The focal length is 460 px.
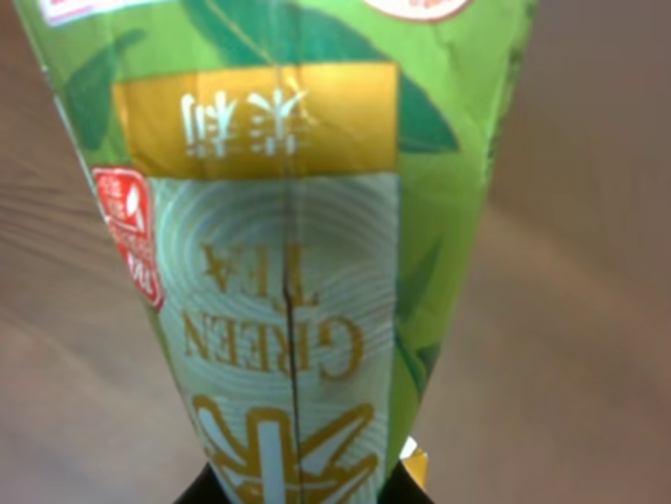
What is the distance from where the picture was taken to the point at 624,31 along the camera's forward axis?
44.4 cm

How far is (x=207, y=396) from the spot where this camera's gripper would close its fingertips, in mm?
37

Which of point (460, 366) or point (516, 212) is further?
point (516, 212)

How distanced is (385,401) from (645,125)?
0.51m

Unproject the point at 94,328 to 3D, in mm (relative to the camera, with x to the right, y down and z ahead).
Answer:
(-221, 70, 400)

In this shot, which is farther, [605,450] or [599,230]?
[599,230]

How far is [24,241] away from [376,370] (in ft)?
1.52

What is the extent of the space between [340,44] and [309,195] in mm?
18

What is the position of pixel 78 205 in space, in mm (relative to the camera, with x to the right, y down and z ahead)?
(-256, -47, 434)

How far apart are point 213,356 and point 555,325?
0.51 m

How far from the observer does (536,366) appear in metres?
0.48

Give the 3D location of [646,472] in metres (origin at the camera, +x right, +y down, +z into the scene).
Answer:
(0.304, 0.216, 0.464)

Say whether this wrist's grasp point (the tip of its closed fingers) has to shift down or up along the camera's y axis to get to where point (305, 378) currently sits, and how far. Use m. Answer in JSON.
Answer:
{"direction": "up", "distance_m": 0.018}

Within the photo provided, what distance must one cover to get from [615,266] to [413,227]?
57.0 centimetres

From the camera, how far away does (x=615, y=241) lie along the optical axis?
0.53 metres

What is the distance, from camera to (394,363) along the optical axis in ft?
0.21

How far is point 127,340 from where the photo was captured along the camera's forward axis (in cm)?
40.3

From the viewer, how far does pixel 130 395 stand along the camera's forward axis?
0.39 meters

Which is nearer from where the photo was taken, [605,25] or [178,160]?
[178,160]

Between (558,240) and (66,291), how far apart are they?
20.65 inches

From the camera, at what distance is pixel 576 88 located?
44.9 centimetres

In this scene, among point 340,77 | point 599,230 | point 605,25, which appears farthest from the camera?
point 599,230

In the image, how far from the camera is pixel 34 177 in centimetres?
43.4

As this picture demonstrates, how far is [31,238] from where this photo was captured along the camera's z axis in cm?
41.4

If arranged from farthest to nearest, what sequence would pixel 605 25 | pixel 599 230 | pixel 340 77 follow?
pixel 599 230, pixel 605 25, pixel 340 77

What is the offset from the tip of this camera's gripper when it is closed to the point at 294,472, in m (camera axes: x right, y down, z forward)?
(0.001, -0.004, -0.032)

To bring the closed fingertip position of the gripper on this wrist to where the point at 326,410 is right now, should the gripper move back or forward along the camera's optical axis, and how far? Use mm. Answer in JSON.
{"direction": "back", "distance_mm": 34}
